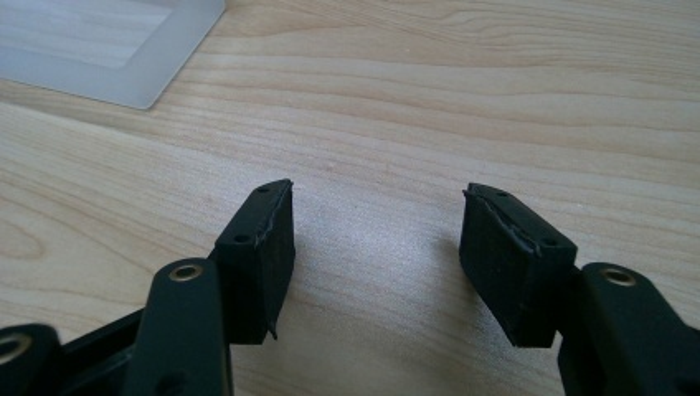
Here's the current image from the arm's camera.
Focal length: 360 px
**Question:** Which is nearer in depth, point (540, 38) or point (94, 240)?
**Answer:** Point (94, 240) sits closer.

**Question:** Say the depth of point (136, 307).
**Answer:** 9.9 cm or so.

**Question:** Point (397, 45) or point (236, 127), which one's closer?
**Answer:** Point (236, 127), by the look of it.

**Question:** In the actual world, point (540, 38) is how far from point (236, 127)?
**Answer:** Somewhere around 13.8 cm.

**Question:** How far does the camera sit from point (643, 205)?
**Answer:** About 11.8 cm.

